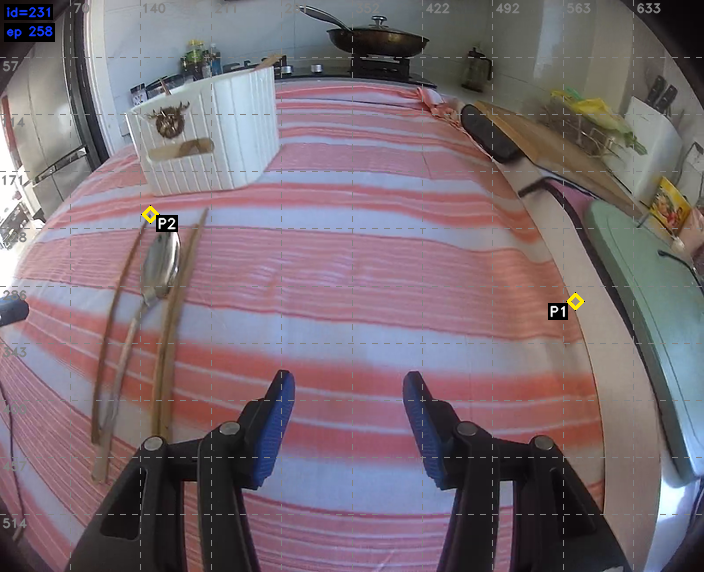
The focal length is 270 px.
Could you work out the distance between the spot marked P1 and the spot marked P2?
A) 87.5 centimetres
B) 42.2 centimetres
B
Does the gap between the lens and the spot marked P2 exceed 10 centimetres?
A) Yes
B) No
A
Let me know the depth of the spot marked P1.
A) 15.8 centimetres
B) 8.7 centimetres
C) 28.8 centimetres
A
